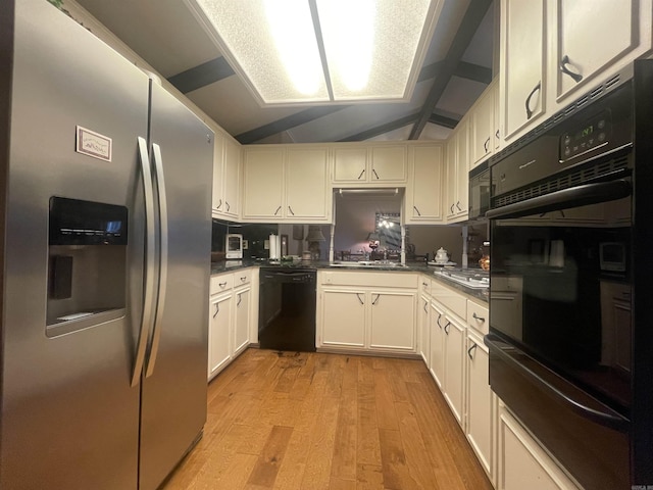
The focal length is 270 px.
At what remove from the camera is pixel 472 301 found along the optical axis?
1.37 metres

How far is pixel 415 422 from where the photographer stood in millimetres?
1673

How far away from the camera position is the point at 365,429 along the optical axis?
63.0 inches

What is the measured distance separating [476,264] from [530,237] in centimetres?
221

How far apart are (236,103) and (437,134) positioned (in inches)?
122

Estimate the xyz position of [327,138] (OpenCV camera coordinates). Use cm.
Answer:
(1, -155, 392)

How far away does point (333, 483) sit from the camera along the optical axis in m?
1.24

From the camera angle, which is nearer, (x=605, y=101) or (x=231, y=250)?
(x=605, y=101)

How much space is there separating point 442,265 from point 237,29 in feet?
8.54

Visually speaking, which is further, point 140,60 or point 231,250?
point 231,250

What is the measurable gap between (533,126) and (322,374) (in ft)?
7.07

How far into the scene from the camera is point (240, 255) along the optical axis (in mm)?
3201

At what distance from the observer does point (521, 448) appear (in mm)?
893

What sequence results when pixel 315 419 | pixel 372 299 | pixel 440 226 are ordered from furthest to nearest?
1. pixel 440 226
2. pixel 372 299
3. pixel 315 419

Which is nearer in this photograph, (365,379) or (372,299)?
(365,379)

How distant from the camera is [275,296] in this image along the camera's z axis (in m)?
2.78

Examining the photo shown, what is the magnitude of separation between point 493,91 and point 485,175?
0.57m

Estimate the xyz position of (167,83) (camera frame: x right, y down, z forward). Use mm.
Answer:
(-1215, -1239, 2057)

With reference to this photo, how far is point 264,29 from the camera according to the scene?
1431mm

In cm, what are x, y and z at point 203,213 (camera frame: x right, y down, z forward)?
(-63, -16, 138)

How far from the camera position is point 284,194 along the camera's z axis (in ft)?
10.2

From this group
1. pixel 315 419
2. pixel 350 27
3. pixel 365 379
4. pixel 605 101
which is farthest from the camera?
pixel 365 379

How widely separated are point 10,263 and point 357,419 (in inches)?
69.6
